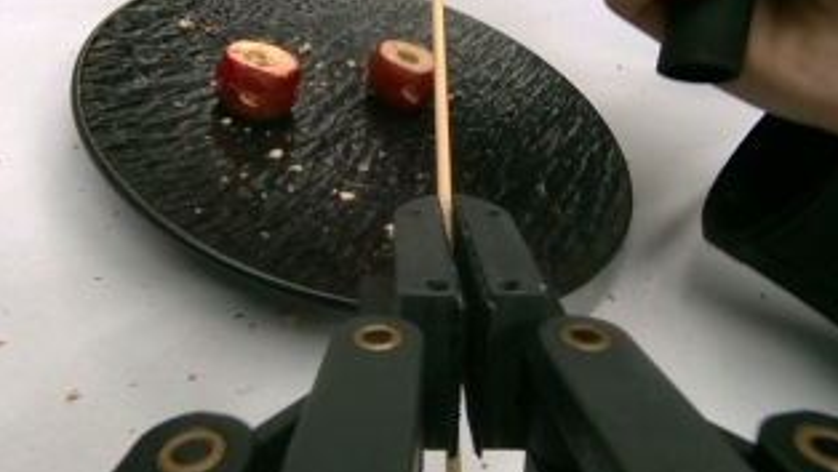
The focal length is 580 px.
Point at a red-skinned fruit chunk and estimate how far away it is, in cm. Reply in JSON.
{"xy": [260, 68], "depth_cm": 20.1}
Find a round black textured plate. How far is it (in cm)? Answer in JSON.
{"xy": [278, 193], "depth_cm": 18.7}
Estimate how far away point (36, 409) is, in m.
0.13
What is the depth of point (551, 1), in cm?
41.8
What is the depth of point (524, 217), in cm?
20.7
